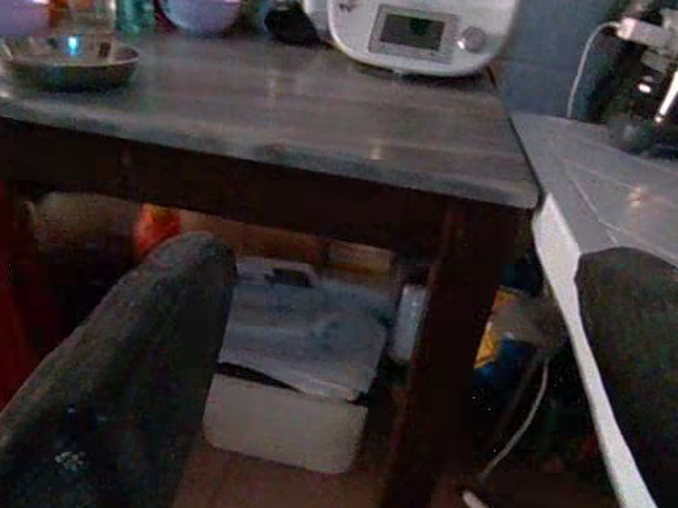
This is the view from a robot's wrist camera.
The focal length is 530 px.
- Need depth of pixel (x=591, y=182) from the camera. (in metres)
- Looks like 0.459m.
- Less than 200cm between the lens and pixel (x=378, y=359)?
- Yes.
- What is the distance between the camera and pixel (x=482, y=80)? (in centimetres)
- The depth is 84.4cm.
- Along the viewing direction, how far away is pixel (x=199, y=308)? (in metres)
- Close to 0.083m.
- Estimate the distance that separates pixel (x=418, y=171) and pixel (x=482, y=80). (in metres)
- Around 0.487m, point to point.
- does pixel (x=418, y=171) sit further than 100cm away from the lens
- No.
